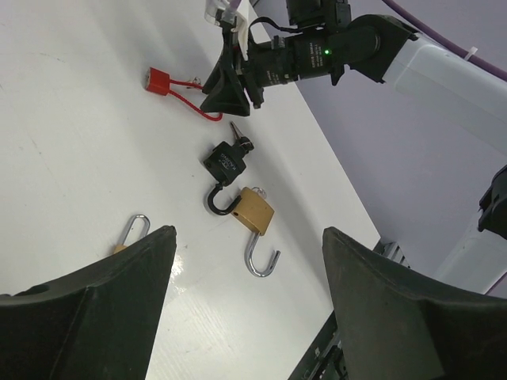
The lock at (252, 211) lies ahead of the gripper tips, along the gripper axis, by 0.205m.
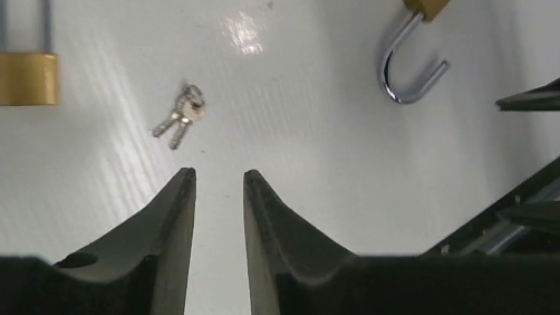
The padlock at (26, 76) lies ahead of the gripper tips, along the gripper axis, by 0.071m.
